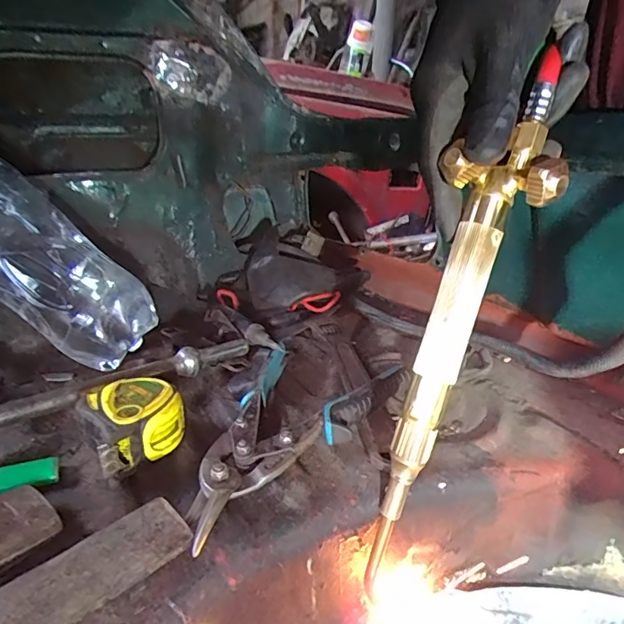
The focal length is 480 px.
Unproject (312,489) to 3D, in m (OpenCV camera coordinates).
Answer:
(0.000, 0.120, 0.325)

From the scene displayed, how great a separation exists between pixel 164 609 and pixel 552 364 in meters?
0.34

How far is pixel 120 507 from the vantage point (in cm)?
29.8

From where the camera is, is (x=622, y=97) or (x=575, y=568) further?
(x=575, y=568)

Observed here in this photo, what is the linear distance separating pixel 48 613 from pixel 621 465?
379 mm

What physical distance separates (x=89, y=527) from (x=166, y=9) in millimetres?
510

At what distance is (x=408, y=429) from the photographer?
0.31m

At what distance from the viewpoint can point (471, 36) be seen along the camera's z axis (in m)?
0.27

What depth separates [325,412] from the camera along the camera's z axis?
0.35 metres

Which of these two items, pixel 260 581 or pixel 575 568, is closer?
pixel 260 581

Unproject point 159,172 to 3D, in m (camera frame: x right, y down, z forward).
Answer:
(-0.184, -0.168, 0.578)

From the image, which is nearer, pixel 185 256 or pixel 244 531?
pixel 244 531

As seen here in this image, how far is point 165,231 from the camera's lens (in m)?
0.60

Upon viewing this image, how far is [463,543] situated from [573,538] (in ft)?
0.27

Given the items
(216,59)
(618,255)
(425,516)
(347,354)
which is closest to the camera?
(425,516)

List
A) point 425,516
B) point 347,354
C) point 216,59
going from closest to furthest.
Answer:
1. point 425,516
2. point 347,354
3. point 216,59

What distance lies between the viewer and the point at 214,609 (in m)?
0.26

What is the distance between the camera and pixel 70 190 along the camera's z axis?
1.738 feet

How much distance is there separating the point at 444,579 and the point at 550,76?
0.36m

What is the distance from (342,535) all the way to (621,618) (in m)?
0.23

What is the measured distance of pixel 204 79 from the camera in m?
0.57

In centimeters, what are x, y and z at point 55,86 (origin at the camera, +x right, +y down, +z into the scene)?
(-29.3, -25.7, 54.7)

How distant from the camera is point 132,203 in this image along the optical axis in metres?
0.57
